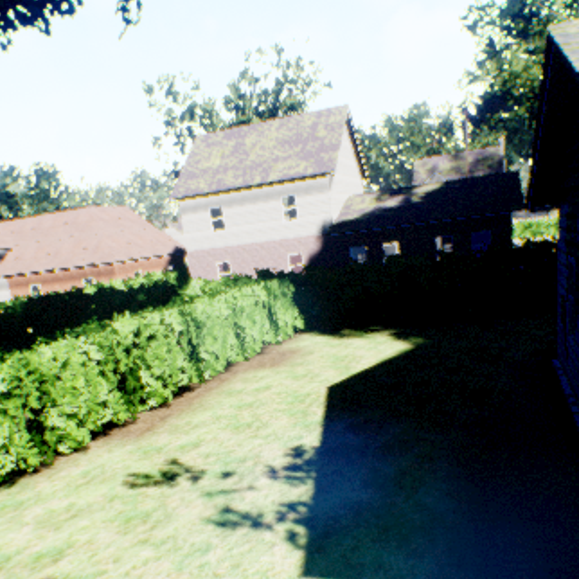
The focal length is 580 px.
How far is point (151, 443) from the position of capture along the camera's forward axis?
11215 millimetres

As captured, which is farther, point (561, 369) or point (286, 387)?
point (286, 387)

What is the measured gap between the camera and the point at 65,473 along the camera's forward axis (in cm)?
1001

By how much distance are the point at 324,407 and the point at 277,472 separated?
3.47m

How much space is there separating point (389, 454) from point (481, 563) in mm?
3428

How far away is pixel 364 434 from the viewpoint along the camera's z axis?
10397 mm

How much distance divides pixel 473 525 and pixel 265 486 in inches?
126

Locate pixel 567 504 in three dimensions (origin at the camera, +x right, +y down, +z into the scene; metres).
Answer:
(3.51, 2.73, 7.04)

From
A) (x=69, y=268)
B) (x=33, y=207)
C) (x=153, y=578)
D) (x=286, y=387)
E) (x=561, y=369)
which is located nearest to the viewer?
(x=153, y=578)

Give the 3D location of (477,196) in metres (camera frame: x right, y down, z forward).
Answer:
(10.74, -4.96, 35.12)

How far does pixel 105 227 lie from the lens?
4592 centimetres

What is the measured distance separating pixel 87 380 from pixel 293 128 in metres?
31.6

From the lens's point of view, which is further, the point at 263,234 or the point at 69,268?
the point at 69,268

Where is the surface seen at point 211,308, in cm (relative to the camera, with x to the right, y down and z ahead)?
(-220, 62, 1616)

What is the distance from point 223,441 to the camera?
10846mm

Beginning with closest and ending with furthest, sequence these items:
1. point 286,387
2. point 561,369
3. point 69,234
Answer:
point 561,369, point 286,387, point 69,234

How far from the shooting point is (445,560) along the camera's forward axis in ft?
19.9

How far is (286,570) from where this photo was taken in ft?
20.1

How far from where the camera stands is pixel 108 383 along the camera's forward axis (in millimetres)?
12213

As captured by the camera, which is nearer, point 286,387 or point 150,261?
point 286,387

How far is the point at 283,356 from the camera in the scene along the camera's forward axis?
60.1 feet

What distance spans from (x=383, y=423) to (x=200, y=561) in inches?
208

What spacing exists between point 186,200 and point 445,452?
3270cm
